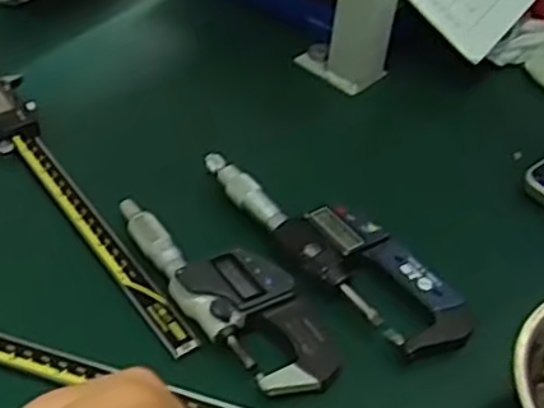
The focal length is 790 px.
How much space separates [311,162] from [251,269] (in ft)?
0.498

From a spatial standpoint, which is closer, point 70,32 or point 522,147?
point 522,147

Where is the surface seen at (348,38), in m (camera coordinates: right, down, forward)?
(0.053, -0.116, 0.567)

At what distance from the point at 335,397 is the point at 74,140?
1.183ft

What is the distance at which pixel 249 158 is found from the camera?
59.2 cm

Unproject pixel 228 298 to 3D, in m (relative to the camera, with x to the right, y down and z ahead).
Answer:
(-0.022, 0.049, 0.406)

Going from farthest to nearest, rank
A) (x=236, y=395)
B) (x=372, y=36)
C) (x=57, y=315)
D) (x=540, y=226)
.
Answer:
1. (x=372, y=36)
2. (x=540, y=226)
3. (x=57, y=315)
4. (x=236, y=395)

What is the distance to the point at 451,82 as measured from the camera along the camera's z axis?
1.894ft

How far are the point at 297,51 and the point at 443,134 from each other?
0.451 ft

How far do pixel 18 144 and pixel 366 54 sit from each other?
253mm

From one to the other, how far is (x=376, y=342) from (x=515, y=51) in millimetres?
314

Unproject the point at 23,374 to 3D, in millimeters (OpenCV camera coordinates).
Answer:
(-125, 86, 387)

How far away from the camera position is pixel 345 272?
0.441m

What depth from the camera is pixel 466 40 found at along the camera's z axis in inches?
22.56

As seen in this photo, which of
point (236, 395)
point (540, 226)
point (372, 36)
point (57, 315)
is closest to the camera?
point (236, 395)

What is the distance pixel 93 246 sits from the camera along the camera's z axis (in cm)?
45.2

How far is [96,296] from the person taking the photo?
0.430 metres

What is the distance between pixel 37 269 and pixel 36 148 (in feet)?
0.350

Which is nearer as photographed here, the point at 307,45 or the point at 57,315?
the point at 57,315

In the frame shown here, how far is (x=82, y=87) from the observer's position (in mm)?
651

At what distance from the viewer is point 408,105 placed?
0.581 metres

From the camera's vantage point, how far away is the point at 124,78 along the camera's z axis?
0.642m
